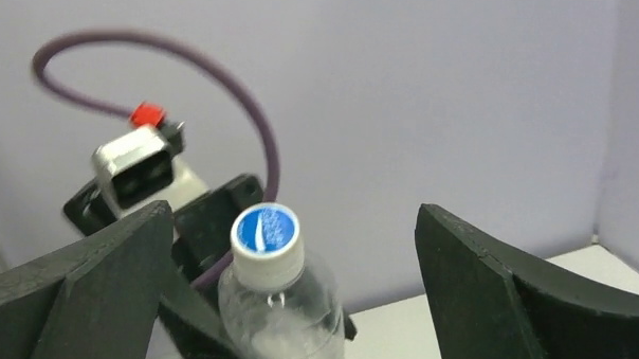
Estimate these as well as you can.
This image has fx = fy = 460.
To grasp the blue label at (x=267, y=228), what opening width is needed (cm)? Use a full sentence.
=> To grasp the blue label at (x=267, y=228), the gripper must open about 2.5cm.
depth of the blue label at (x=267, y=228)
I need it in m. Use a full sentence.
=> Looking through the camera, the blue label at (x=267, y=228) is about 0.196m away.
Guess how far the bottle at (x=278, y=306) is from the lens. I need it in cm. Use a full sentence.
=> The bottle at (x=278, y=306) lies at roughly 21.3cm from the camera.
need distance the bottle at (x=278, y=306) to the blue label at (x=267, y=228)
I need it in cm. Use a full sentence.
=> From the bottle at (x=278, y=306) to the blue label at (x=267, y=228) it is 4.3cm.
